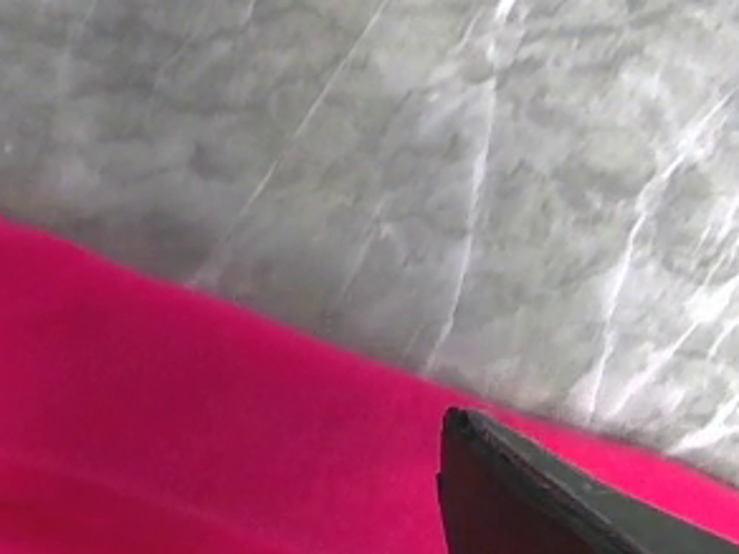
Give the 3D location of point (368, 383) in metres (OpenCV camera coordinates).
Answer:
(-0.001, 0.018, 0.173)

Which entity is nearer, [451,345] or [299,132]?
[299,132]

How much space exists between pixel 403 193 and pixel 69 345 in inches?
2.32

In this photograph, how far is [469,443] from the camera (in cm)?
13.6

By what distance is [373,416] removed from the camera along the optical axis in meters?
0.174

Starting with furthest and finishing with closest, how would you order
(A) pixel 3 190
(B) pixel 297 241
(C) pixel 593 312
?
(C) pixel 593 312
(B) pixel 297 241
(A) pixel 3 190

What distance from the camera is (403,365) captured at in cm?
17.7

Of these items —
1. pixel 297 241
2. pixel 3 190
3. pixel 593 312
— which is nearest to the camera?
pixel 3 190

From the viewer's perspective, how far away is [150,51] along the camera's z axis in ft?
0.460

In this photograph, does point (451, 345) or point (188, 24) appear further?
point (451, 345)

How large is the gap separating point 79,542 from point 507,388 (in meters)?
0.082

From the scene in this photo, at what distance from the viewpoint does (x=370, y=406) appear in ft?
0.570

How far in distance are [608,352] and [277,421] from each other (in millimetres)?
66

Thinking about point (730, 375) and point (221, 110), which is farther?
point (730, 375)

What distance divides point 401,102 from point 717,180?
64mm

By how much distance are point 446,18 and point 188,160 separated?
4.5 cm

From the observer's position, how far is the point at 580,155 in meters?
0.176

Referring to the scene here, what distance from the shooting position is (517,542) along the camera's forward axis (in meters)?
0.116

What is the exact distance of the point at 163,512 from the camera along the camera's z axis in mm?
160

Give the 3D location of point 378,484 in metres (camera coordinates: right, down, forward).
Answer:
(0.001, 0.037, 0.177)

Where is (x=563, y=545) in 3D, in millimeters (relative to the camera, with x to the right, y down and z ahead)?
(19, 27, 102)

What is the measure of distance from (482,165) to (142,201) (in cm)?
5.7

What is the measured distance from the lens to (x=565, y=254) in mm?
182
